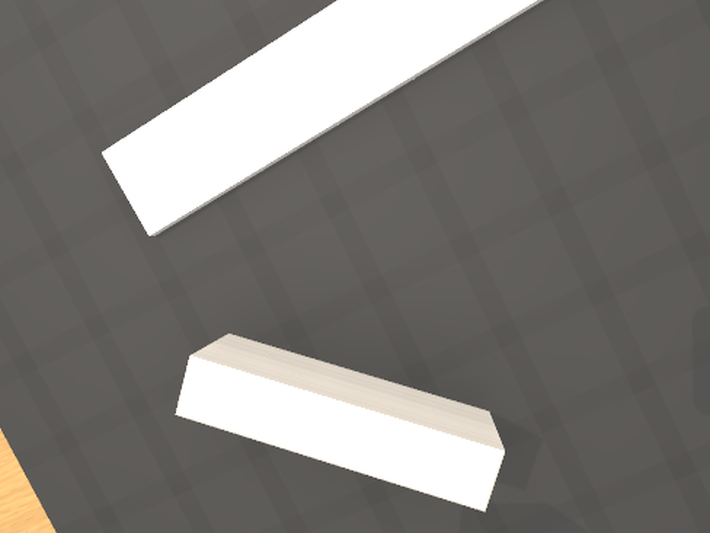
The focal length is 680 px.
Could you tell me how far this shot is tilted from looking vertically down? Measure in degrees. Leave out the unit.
6
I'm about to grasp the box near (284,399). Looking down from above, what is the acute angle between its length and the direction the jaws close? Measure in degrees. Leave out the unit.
16
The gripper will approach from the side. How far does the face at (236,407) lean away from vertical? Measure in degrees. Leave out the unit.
90
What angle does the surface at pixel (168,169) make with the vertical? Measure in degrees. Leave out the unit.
90
